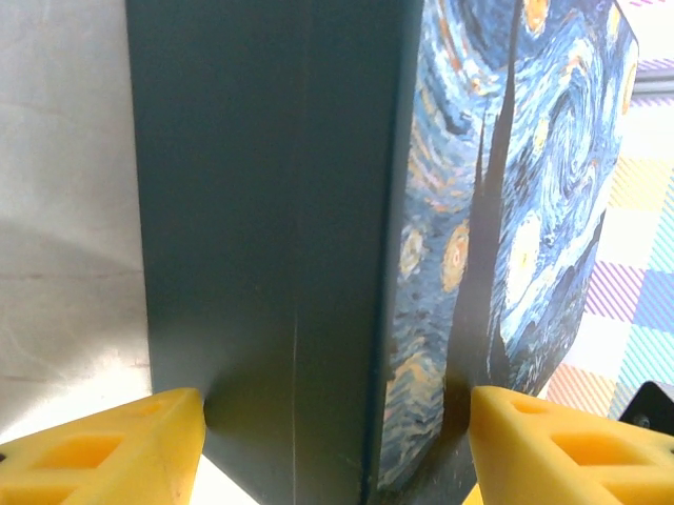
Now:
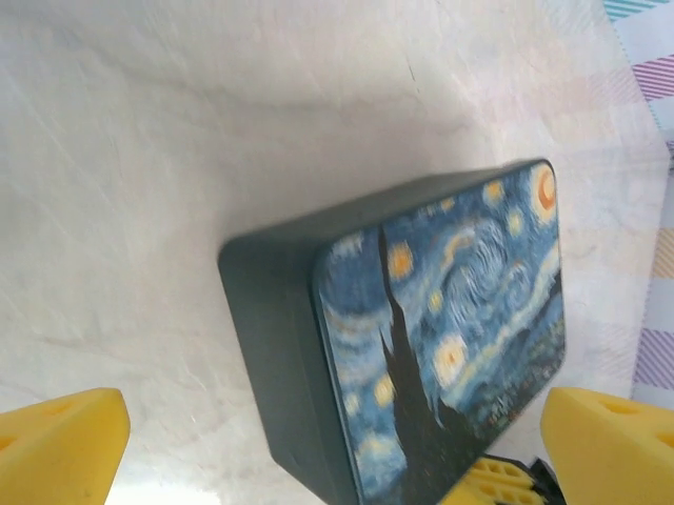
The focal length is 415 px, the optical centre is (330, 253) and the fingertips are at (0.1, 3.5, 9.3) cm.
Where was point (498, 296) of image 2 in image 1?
[574, 196]
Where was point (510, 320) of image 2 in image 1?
[570, 243]
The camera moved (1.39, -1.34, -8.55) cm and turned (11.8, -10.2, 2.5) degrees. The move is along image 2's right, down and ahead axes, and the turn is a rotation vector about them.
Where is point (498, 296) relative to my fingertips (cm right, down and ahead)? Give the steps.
Match in image 1: (574, 196)
Lens distortion: small
Without the rotation = (574, 196) rotated by (-11.8, 10.2, -2.5) degrees = (682, 267)
Shift in x = 682 − 498 = 184 px
Pixels from centre = 682 − 330 = 352 px
Depth = (focal length × move right − pixels from centre × move ahead) / shift = (415 × 1.39 − 352 × (-8.55)) / 184 = (576.85 − (-3009.6)) / 184 = 3586.45 / 184 = 19.5 cm
Right of the camera = (x − centre x) × depth / focal length = (498 − 330) × 19.5 / 415 = 7.9 cm
Down from the camera = (y − centre y) × depth / focal length = (296 − 253) × 19.5 / 415 = 2.0 cm
From the fingertips = (right, down, depth) − fingertips = (7.9, 2.0, 19.5) − (0.1, 3.5, 9.3) = (7.8, -1.5, 10.2) cm
Is that point where the fingertips would close? no
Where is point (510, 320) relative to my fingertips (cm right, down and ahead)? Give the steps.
Match in image 1: (570, 243)
Lens distortion: small
Without the rotation = (570, 243) rotated by (-11.8, 10.2, -2.5) degrees = (687, 320)
Shift in x = 687 − 510 = 177 px
Pixels from centre = 687 − 330 = 357 px
Depth = (focal length × move right − pixels from centre × move ahead) / shift = (415 × 1.39 − 357 × (-8.55)) / 177 = (576.85 − (-3052.35)) / 177 = 3629.2 / 177 = 20.5 cm
Right of the camera = (x − centre x) × depth / focal length = (510 − 330) × 20.5 / 415 = 8.9 cm
Down from the camera = (y − centre y) × depth / focal length = (320 − 253) × 20.5 / 415 = 3.3 cm
From the fingertips = (right, down, depth) − fingertips = (8.9, 3.3, 20.5) − (0.1, 3.5, 9.3) = (8.8, -0.2, 11.2) cm
Is that point where the fingertips would close? no
